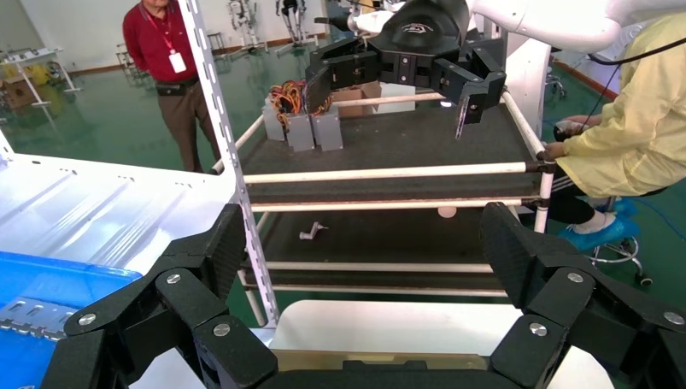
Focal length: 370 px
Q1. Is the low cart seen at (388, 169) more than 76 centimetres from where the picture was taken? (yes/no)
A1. yes

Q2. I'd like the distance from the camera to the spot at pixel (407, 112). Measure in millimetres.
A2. Maybe 1696 millimetres.

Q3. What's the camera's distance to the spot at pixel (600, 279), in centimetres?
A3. It's 10.5 centimetres away.

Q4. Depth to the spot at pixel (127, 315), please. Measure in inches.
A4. The depth is 3.8 inches.

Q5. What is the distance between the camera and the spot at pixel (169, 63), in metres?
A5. It's about 2.424 metres away.

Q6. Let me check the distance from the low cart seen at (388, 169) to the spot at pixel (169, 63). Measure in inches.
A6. approx 76.0 inches

